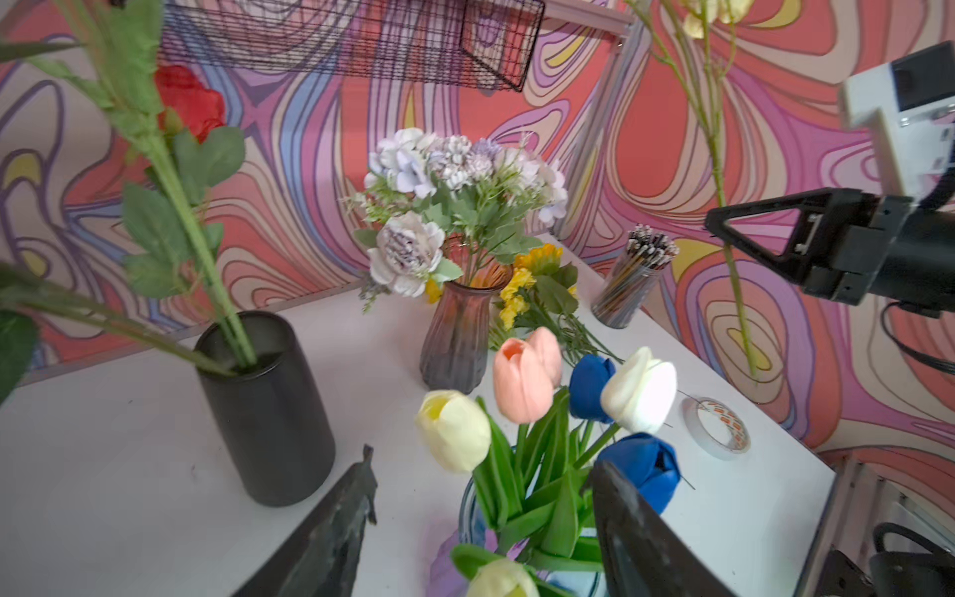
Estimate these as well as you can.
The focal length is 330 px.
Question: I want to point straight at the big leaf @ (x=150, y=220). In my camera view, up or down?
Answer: Up

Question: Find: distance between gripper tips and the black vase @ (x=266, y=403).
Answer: Approx. 0.25 m

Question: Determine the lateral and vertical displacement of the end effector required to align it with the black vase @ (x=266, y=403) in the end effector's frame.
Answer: Left: 0.17 m, then down: 0.11 m

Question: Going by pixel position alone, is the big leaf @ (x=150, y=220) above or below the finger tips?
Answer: Above

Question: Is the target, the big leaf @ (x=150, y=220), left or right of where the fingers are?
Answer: Left

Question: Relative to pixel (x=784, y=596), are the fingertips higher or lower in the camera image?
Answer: Higher

